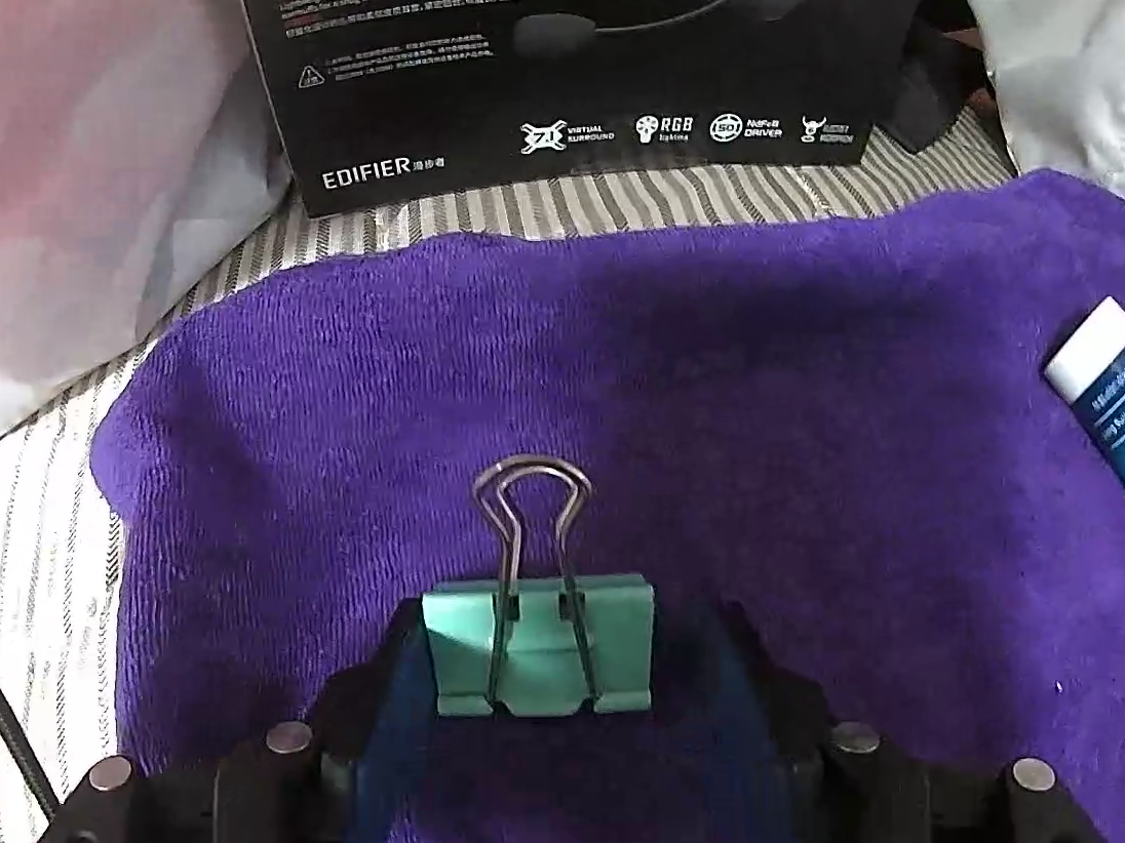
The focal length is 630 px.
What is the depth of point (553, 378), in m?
0.144
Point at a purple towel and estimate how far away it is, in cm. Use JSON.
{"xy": [818, 426], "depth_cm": 14.8}
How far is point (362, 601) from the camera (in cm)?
12.6
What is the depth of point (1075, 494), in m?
0.140
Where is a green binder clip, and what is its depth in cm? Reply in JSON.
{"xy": [539, 648], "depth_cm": 11.1}
